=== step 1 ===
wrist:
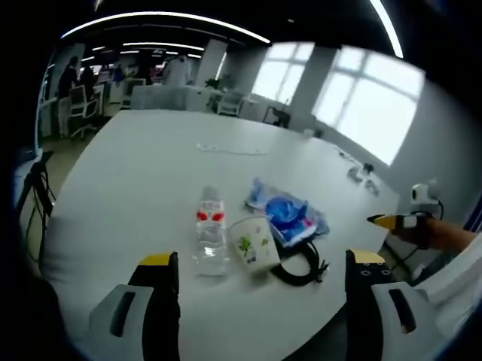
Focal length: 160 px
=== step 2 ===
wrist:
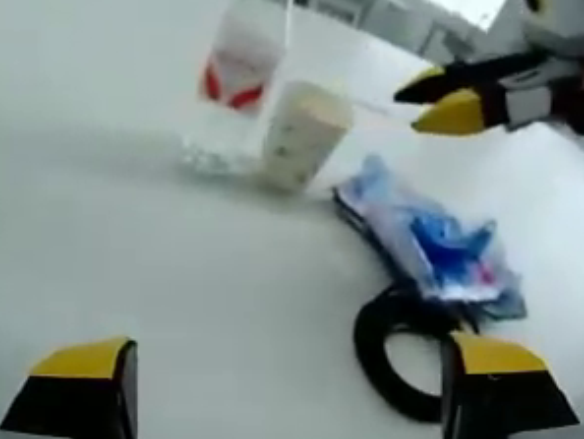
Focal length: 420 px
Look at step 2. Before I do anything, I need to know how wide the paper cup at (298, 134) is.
2.2 in.
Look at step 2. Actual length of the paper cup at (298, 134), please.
3.9 in.
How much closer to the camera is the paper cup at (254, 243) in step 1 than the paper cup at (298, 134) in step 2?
4.3 in.
